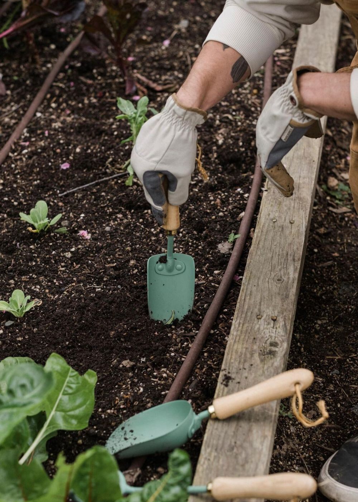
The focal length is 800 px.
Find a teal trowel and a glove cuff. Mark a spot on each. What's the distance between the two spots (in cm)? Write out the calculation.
Teal trowel: at (170, 275), depth: about 140.2 cm
Glove cuff: at (298, 93), depth: about 116.7 cm
Gap across the image: about 33.0 cm
Depth gap = 140.2 - 116.7 = 23.5 cm
Distance = sqrt(gap across the image^2 + depth gap^2) = sqrt(33.0^2 + 23.5^2) = 40.5 cm
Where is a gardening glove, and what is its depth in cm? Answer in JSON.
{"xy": [167, 154], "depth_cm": 125.1}
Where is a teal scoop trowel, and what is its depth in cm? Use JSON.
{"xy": [187, 422], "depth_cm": 114.5}
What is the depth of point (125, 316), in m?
1.40
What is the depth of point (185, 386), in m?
1.28
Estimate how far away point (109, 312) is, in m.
1.40
